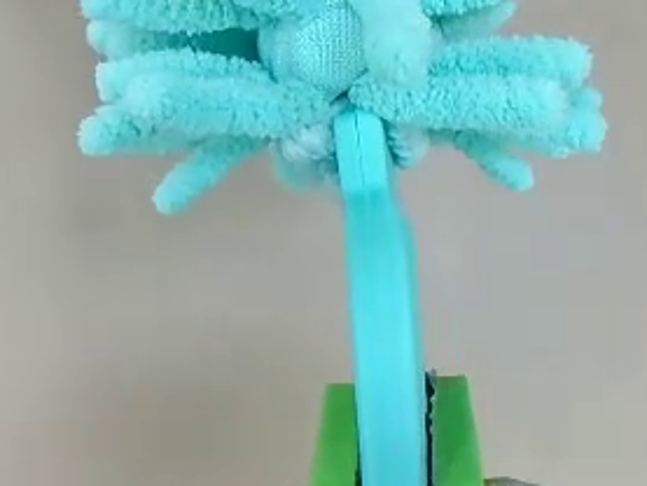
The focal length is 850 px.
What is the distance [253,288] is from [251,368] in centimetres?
3.2

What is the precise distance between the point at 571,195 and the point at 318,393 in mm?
133

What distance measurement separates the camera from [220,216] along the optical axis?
0.332 meters

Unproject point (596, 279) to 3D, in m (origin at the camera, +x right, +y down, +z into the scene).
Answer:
(0.116, 0.016, 0.346)

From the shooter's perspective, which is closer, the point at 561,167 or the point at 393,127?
the point at 393,127

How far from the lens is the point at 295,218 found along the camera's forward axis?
33.4 cm

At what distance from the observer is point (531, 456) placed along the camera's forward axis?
1.130ft

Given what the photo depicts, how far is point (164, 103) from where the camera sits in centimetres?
9.7

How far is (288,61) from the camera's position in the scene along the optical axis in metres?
0.099

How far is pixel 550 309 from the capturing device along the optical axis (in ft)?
1.130

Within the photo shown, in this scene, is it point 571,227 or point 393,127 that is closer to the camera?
point 393,127

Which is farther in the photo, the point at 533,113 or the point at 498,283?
the point at 498,283

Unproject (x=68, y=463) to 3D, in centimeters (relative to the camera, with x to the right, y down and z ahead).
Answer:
(-10.3, 9.0, 32.7)

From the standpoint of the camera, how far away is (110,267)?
1.076 feet

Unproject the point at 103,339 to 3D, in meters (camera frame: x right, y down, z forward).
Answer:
(-0.087, 0.039, 0.328)

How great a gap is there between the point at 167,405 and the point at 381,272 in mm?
237

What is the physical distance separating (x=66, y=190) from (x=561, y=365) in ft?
0.708

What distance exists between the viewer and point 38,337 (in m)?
0.326

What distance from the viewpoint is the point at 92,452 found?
1.076 feet

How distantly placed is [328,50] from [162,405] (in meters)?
0.257

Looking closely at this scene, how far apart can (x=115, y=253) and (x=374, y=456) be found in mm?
232
